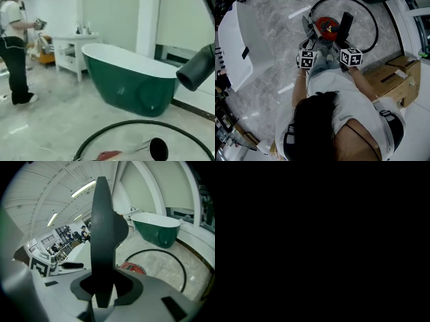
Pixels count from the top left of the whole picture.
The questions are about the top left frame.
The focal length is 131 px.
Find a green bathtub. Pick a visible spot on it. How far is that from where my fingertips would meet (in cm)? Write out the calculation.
Where the fingertips would meet: at (135, 157), depth ≈ 11.0 cm
Green bathtub: at (129, 77), depth ≈ 126.0 cm
Ahead = object depth − fingertip depth = 126.0 − 11.0 = 115.0 cm
Right of the fingertips ≈ 1.9 cm
Down from the fingertips ≈ -24.7 cm
Total distance = √(ahead² + right² + down²) = √(115.0² + 1.9² + (-24.7)²) = 117.6 cm
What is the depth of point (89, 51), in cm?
160.7
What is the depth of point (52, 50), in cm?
277.2
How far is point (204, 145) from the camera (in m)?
1.105
